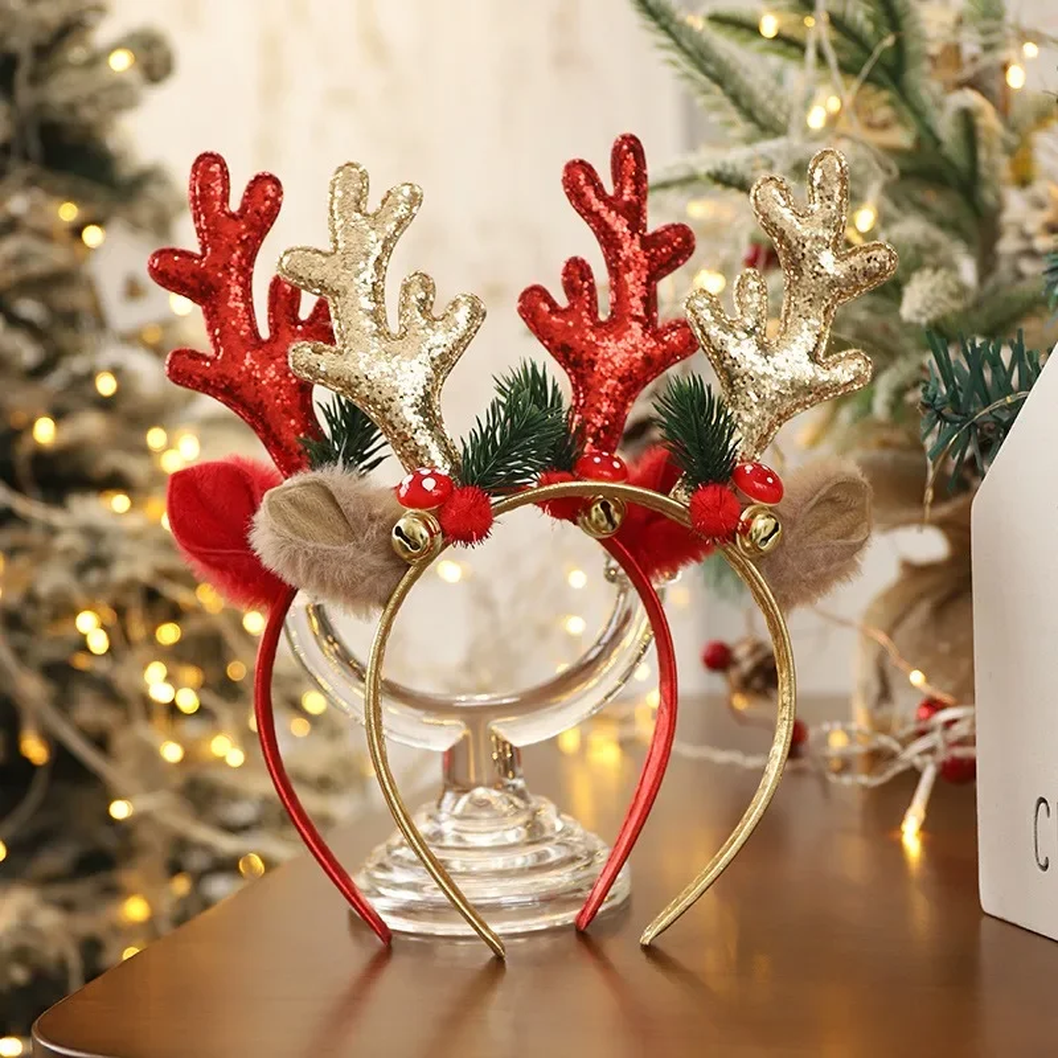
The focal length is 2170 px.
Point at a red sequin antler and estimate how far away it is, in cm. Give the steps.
Pixel: (236, 318)
Opposite edges: (204, 154), (283, 474)
Span in the image = sqrt((283 - 204)^2 + (474 - 154)^2) = 330 px
Actual span ≈ 10.5 cm
Distance = focal length * actual span / span in the image = 2170 * 10.5 / 330 = 69.0 cm
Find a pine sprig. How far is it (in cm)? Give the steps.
Pixel: (974, 401)
Opposite edges: (948, 489), (1018, 331)
Span in the image = sqrt((1018 - 948)^2 + (489 - 331)^2) = 173 px
Actual span ≈ 5.8 cm
Distance = focal length * actual span / span in the image = 2170 * 5.8 / 173 = 72.8 cm
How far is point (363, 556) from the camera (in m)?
0.65
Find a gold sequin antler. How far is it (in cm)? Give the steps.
Pixel: (803, 312)
Opposite edges: (745, 458), (837, 154)
Span in the image = sqrt((837 - 745)^2 + (458 - 154)^2) = 318 px
Actual span ≈ 9.9 cm
Distance = focal length * actual span / span in the image = 2170 * 9.9 / 318 = 67.6 cm
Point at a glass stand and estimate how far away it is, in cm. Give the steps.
Pixel: (488, 851)
Opposite edges: (364, 864), (605, 845)
Span in the image = sqrt((605 - 364)^2 + (864 - 845)^2) = 242 px
Actual span ≈ 8.1 cm
Distance = focal length * actual span / span in the image = 2170 * 8.1 / 242 = 72.6 cm
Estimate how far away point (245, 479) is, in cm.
69.3
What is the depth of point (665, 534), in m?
0.70
